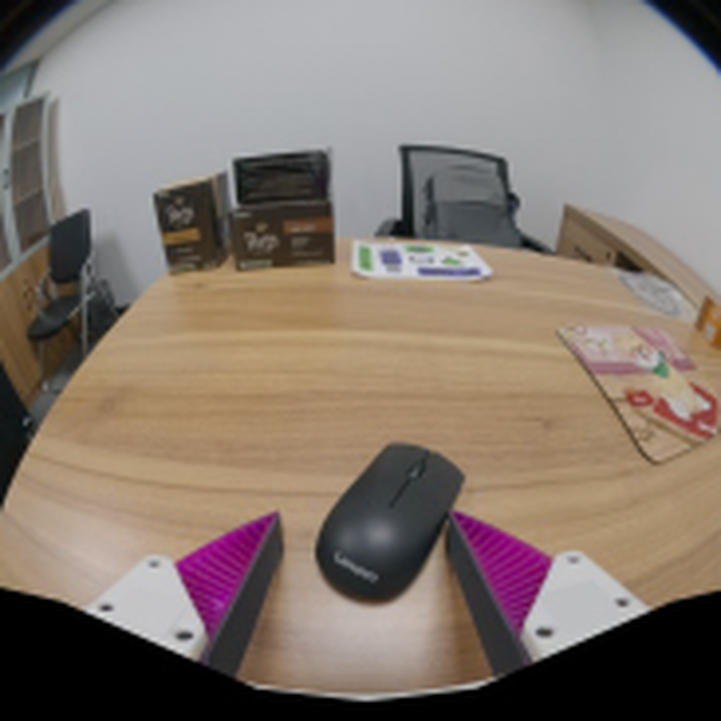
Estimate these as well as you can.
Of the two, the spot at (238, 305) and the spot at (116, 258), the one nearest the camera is the spot at (238, 305).
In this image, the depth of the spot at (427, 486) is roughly 7.3 inches.
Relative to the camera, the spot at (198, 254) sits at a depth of 18.8 inches.
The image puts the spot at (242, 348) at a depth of 13.1 inches.
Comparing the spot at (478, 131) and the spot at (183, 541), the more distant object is the spot at (478, 131).
